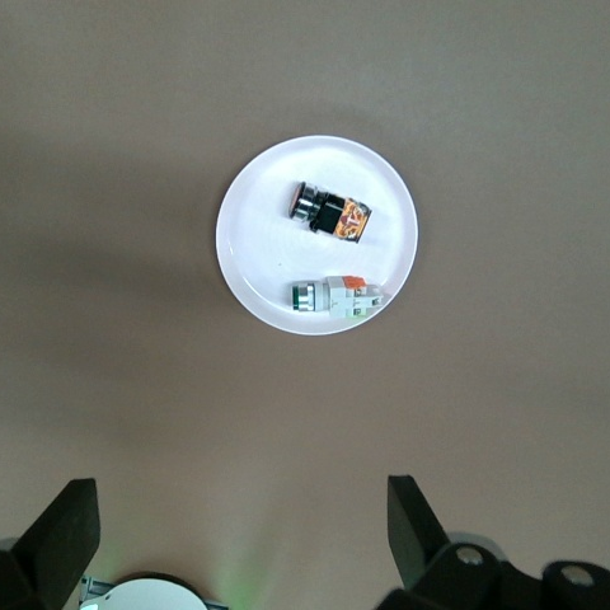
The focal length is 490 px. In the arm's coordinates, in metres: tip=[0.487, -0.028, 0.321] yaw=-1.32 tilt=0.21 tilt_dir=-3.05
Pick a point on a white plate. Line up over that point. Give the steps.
White plate: at (267, 250)
Spot straight below the gripper: (270, 261)
Gap right in the image ≈ -0.004 m
Gap up in the image ≈ 0.010 m
Image right, in the arm's axes = (cos(yaw), sin(yaw)) = (cos(-1.32), sin(-1.32)) = (0.248, -0.969)
Image up, in the arm's axes = (-sin(yaw), cos(yaw)) = (0.969, 0.248)
Move = gap right * image right + gap up * image up = -0.004 * (0.248, -0.969) + 0.010 * (0.969, 0.248) = (0.009, 0.006) m
New position = tip + move = (0.487, -0.028) + (0.009, 0.006) = (0.496, -0.022) m
Distance to move = sqrt(0.009^2 + 0.006^2) = 0.011 m
Lined up to begin with (within 0.02 m)? 0.011 < 0.02, so yes
